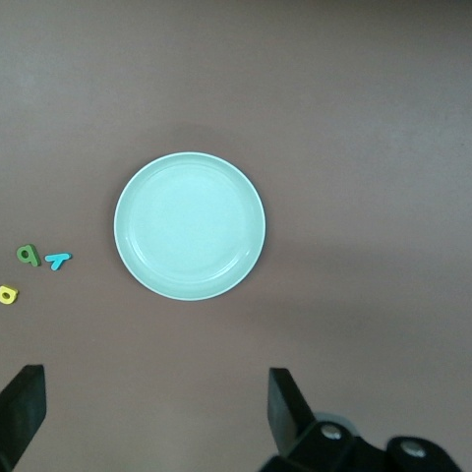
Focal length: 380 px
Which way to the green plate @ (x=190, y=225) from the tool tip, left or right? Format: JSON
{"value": "right"}
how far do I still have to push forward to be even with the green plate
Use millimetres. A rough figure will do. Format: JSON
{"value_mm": 360}
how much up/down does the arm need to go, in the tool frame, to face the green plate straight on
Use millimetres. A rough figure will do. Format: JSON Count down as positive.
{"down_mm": -34}
